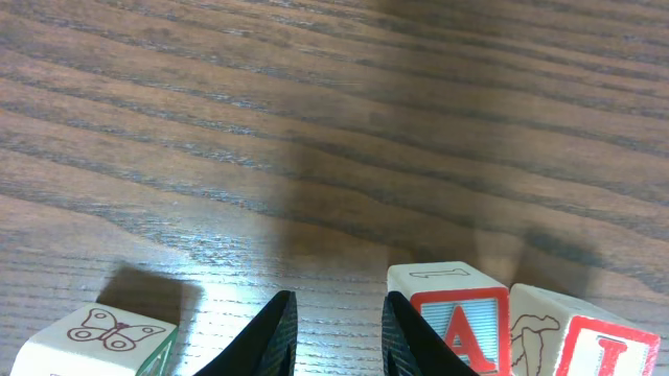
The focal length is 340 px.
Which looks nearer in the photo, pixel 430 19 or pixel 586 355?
pixel 586 355

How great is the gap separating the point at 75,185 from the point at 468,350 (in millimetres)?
137

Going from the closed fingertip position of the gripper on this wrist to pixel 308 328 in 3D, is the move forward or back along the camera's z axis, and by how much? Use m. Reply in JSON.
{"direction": "forward", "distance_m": 0.027}

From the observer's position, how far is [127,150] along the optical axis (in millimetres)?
116

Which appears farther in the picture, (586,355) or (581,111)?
(581,111)

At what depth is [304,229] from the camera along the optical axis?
0.12 metres

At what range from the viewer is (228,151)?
0.390ft

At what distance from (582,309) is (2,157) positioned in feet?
0.65

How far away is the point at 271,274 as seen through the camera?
0.12 metres

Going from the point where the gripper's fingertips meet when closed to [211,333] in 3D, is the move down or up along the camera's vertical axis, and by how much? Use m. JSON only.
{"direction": "down", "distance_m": 0.018}

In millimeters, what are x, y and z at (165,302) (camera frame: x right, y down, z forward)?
(-60, 40, 119)

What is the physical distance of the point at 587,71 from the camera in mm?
128

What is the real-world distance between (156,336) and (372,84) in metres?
0.11

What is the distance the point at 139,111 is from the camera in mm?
116

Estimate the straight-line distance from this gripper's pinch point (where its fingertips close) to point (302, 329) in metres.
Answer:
0.03

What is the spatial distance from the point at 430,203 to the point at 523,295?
46mm

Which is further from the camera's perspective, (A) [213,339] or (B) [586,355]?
(A) [213,339]

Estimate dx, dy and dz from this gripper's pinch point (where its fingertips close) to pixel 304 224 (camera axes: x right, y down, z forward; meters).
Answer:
(-0.011, -0.021, 0.026)

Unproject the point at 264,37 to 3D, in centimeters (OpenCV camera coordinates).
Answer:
(-2.5, -5.3, 11.9)

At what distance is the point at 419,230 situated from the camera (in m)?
0.12

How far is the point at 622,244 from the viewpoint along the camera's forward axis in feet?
0.43

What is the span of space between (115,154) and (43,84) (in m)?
0.03

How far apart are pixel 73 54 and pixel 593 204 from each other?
7.70 inches

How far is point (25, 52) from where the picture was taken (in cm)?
11.3

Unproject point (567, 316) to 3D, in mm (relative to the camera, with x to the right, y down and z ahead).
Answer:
(68, 38, 99)
